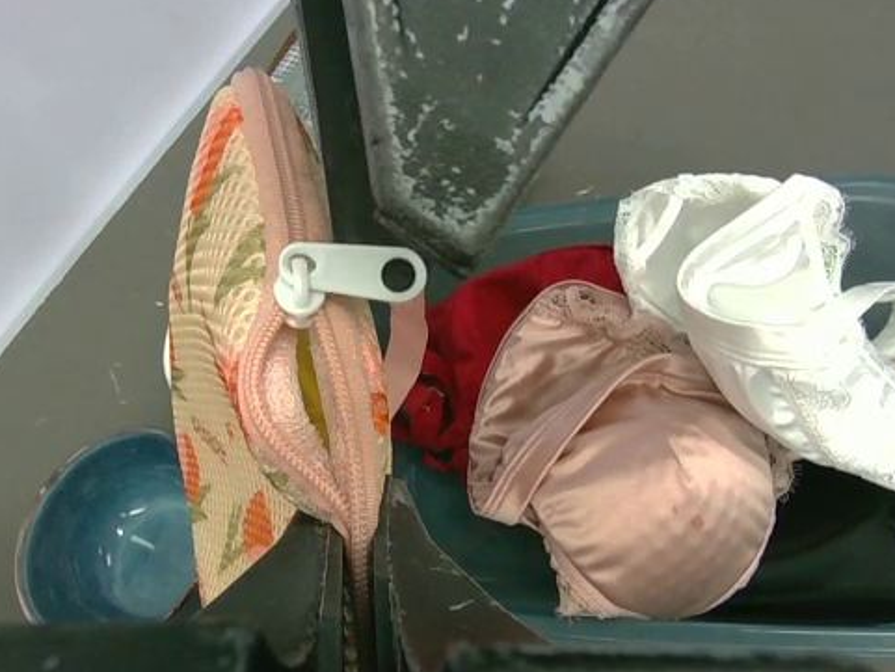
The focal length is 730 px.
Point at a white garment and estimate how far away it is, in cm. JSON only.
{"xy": [734, 255], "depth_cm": 34.8}
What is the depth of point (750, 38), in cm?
55.0
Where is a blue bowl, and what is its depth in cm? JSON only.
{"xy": [106, 548], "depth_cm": 49.4}
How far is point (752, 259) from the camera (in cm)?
35.1
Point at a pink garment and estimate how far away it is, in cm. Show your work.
Location: (611, 445)
Opposite edges: (507, 340), (723, 598)
Apparent span = √((723 - 507)² + (598 - 340)²) = 336 px
True span ≈ 15.9 cm
Distance = focal length × true span / apparent span = 730 × 15.9 / 336 = 34.5 cm
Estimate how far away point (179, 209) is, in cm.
65.8
